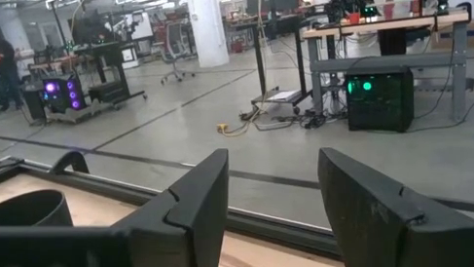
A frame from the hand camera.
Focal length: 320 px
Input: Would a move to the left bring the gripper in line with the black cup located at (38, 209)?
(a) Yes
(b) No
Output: a
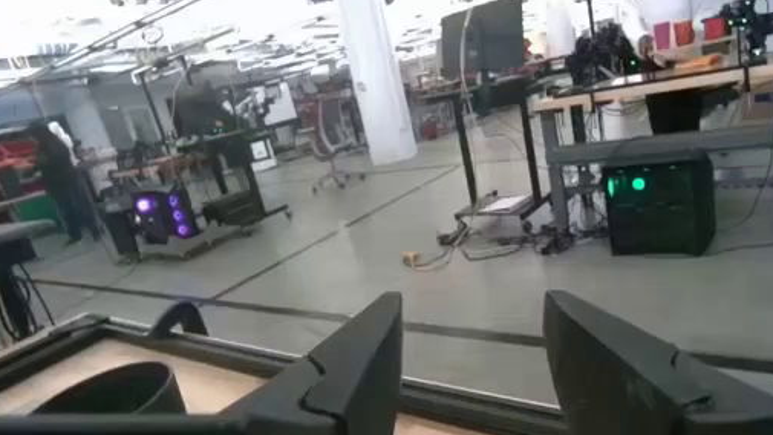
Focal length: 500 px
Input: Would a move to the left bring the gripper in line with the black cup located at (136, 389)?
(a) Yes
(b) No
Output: a
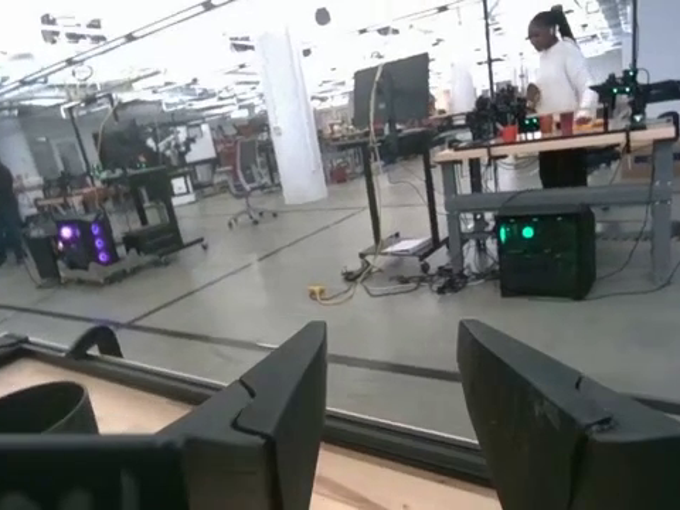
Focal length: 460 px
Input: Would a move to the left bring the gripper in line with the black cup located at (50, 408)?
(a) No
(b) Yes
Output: b
